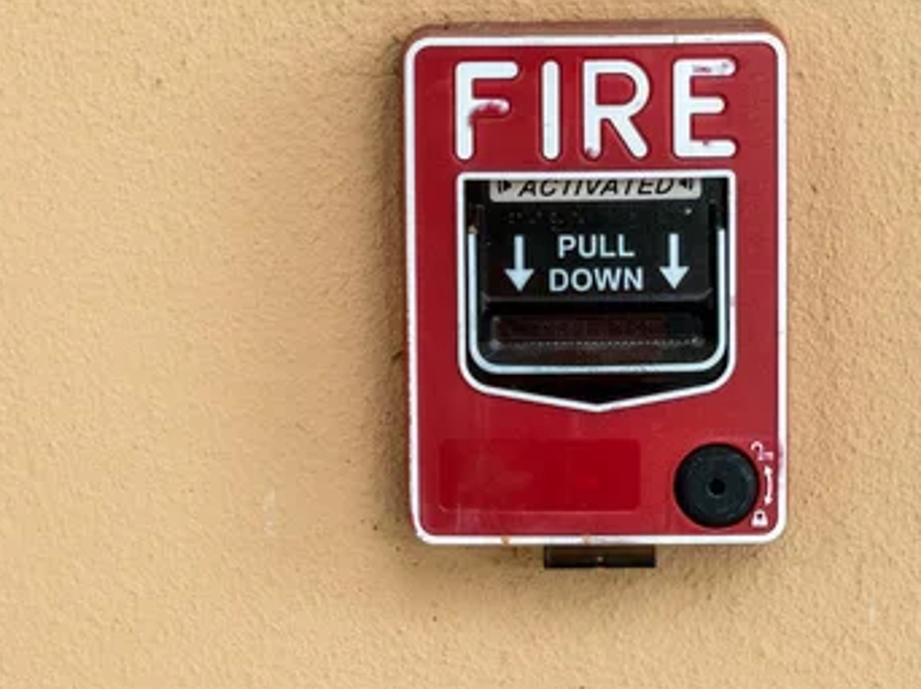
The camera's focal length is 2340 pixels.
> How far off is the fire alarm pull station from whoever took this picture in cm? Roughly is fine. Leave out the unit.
62
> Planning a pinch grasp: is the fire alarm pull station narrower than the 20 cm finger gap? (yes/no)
Yes
